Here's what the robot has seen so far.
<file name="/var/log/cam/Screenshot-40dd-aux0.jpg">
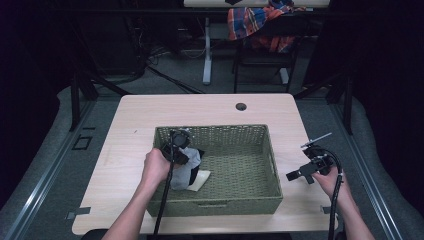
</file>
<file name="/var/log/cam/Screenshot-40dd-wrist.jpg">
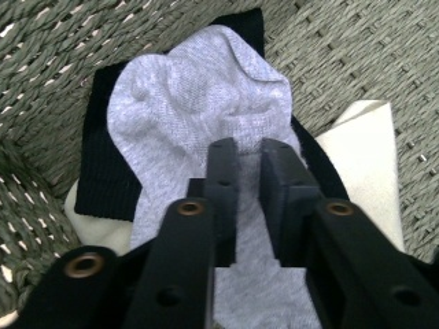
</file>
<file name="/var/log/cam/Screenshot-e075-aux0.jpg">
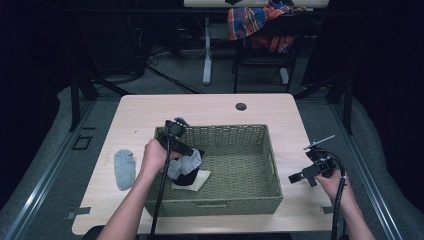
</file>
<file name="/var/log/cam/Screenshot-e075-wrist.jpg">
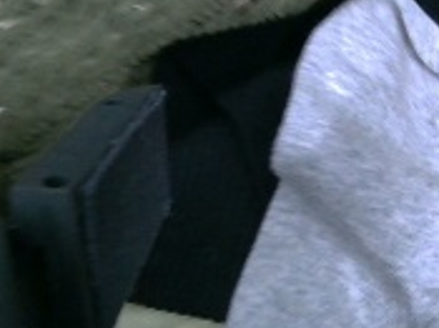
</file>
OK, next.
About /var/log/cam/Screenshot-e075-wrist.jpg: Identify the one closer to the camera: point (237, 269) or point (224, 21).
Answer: Point (237, 269), it seems.
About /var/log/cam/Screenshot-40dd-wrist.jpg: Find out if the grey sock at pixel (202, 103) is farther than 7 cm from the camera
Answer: Yep.
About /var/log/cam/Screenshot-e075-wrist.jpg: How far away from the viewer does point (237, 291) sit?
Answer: I'd estimate 14.5 cm.
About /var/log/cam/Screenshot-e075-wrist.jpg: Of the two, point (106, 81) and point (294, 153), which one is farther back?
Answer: Point (106, 81) is further.
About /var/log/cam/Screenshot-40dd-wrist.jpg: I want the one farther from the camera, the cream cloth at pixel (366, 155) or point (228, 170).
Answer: The cream cloth at pixel (366, 155), it's more distant.
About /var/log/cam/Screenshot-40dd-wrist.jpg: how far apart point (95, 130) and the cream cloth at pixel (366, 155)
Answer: Approximately 14.1 cm.
